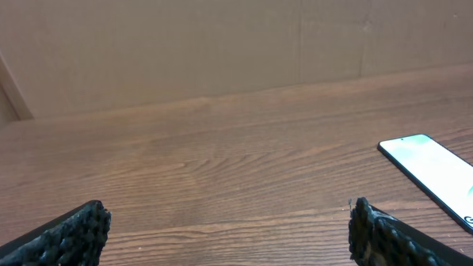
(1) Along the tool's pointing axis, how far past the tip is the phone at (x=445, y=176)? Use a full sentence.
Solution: The along-axis distance from the fingertips to the phone at (x=445, y=176) works out to 17.8 cm.
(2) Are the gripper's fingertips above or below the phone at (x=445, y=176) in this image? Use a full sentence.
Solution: In the image, the gripper's fingertips are below the phone at (x=445, y=176).
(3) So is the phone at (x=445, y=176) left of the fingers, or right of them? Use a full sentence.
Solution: For alignment with the phone at (x=445, y=176), the direction of travel is right.
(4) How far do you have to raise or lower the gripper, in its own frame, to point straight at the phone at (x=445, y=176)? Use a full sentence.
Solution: The TCP, moving up or down in gripper coordinates to center on the phone at (x=445, y=176), needs to go 11.9 cm down.
